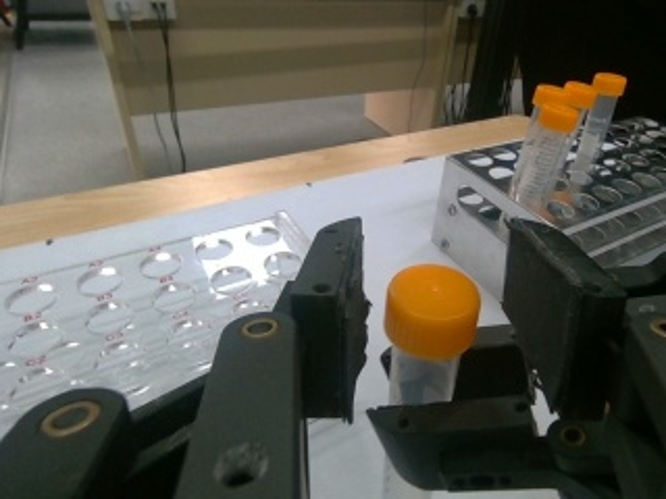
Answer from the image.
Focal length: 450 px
Input: Judging by the image, how wide do you think the orange cap @ (433,298) is? No need to be exact.
Output: about 20 mm
Input: Camera-to-orange cap @ (433,298) range? No need to be exact.
Output: about 99 mm
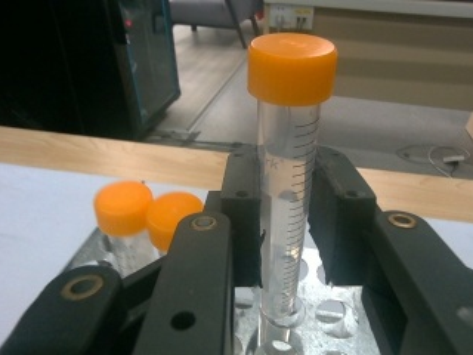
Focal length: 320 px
Input: Camera-to-orange cap @ (293,58) range? No need to be exact.
Output: about 62 mm
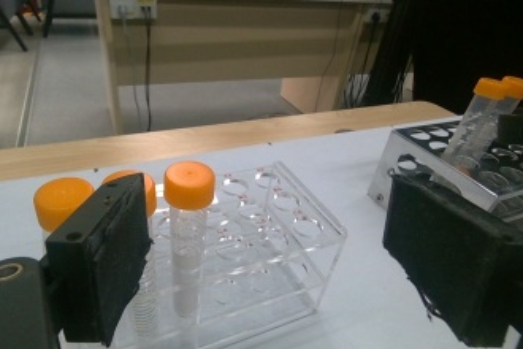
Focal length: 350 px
Input: Camera-to-orange cap @ (187,176) range? No need to be exact.
Output: about 139 mm
